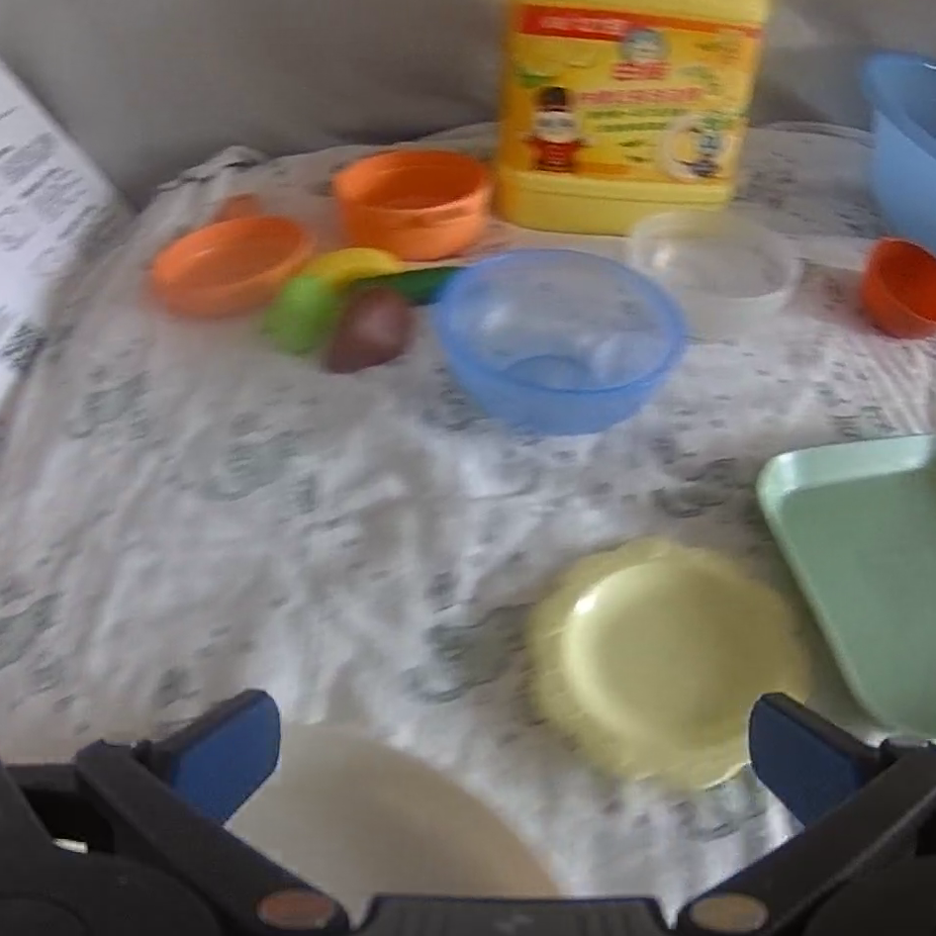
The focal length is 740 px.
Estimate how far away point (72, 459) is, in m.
0.313
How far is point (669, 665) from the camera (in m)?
0.250
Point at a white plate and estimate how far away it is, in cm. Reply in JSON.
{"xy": [352, 815], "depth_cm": 20.3}
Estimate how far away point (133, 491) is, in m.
0.300
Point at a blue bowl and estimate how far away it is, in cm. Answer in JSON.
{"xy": [561, 341], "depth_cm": 35.9}
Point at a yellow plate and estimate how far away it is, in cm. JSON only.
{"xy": [654, 645], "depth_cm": 25.4}
